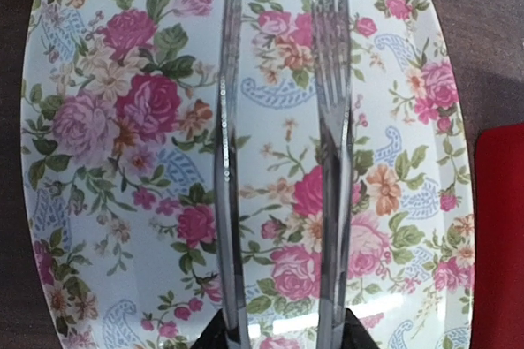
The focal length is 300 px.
the floral tray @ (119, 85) distance (gripper tips) = 11.7 cm.
